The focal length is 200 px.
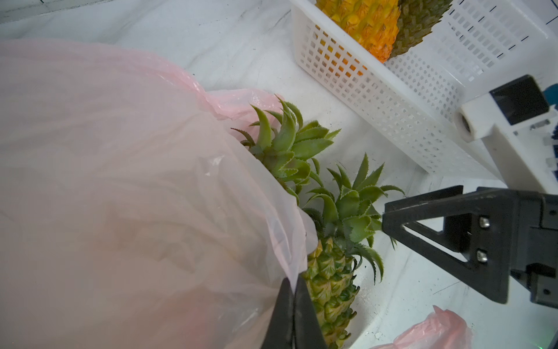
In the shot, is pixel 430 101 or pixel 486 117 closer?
pixel 486 117

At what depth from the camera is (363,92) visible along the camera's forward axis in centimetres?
23.5

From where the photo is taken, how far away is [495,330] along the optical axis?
0.887 ft

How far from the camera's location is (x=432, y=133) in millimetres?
220

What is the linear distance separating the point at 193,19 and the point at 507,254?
1.259ft

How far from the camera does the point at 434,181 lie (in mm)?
297

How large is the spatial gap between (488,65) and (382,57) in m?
0.23

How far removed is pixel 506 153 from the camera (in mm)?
144

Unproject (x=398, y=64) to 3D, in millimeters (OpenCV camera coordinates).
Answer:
(189, -174, 330)

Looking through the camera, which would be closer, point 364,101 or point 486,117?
point 486,117

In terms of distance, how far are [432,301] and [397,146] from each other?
199 millimetres

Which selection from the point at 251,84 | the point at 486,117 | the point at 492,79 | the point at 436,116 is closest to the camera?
the point at 486,117

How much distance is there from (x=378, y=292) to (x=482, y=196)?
0.562 ft

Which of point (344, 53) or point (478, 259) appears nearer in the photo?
point (478, 259)

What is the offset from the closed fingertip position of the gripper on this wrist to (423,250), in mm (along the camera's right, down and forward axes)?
(104, 4, 55)

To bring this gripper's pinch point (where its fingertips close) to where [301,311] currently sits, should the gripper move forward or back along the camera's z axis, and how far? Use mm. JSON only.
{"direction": "back", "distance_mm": 24}

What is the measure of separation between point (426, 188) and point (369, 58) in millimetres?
207

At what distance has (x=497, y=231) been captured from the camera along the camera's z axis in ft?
0.40

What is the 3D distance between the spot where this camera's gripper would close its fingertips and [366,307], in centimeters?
20.0

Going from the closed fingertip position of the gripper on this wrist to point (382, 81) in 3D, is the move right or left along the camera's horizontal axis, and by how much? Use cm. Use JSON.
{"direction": "right", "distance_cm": 9.5}

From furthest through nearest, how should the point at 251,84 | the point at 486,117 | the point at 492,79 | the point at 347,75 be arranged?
the point at 492,79, the point at 251,84, the point at 347,75, the point at 486,117

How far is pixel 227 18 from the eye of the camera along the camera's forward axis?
0.28 m

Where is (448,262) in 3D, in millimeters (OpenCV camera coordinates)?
(116, 59, 139)

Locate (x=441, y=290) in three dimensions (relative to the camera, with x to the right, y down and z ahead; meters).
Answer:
(0.210, 0.147, 0.264)

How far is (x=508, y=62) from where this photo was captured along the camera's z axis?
0.30 m

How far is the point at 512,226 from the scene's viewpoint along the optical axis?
11.8cm

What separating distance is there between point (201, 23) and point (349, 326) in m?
0.41
